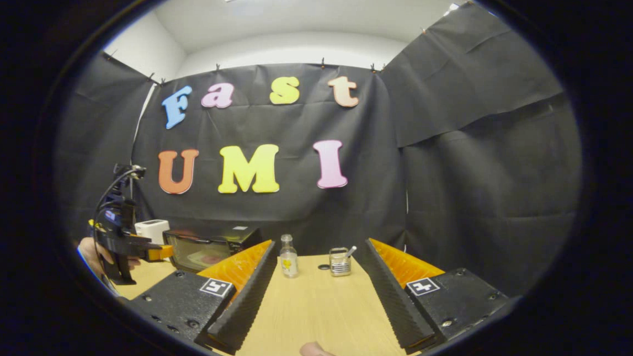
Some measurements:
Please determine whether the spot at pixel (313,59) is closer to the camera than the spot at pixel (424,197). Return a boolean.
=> false
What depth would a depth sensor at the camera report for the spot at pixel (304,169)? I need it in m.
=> 0.952 m, roughly.
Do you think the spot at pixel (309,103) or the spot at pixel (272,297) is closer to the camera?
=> The closer one is the spot at pixel (272,297).
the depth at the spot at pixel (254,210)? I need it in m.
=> The spot at pixel (254,210) sits about 0.897 m away.
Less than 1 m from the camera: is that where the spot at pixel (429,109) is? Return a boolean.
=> true
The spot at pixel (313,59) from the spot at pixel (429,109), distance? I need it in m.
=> roughly 0.968 m
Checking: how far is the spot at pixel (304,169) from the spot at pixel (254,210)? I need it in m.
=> Somewhere around 0.370 m.
